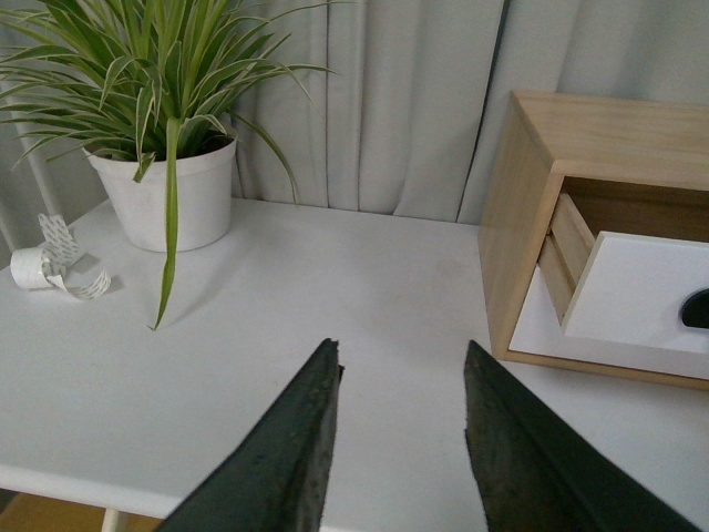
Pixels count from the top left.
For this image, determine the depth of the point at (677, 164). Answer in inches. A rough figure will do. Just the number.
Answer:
13
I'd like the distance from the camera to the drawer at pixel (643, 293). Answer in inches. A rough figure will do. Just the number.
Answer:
11
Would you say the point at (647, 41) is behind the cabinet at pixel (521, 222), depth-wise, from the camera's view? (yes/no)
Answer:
yes
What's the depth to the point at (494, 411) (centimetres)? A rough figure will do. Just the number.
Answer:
8
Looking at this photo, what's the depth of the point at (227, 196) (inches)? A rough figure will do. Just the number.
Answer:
24
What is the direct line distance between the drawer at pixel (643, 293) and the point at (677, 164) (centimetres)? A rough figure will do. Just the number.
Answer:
13
